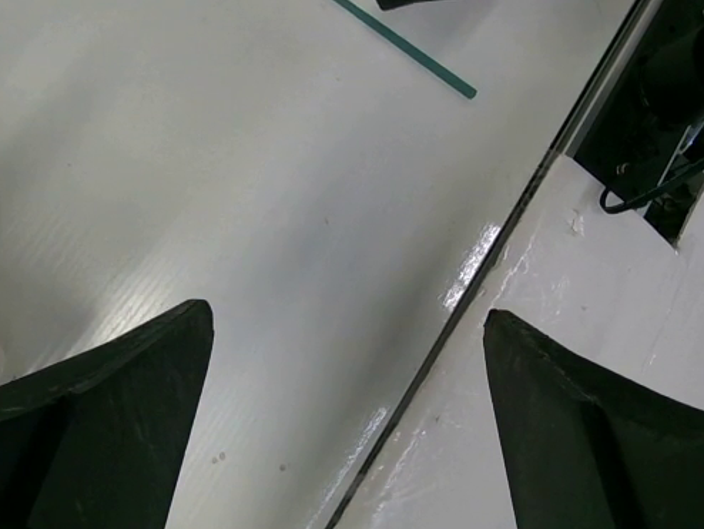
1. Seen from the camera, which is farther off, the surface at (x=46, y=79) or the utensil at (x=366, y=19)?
the utensil at (x=366, y=19)
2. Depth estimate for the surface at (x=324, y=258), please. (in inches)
roughly 14.8 in
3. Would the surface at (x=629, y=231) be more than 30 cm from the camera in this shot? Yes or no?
yes
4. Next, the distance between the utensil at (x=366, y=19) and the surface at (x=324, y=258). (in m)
roughly 0.174 m
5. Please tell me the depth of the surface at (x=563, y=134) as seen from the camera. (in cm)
roughly 42.7 cm
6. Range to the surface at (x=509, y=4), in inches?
roughly 16.7 in
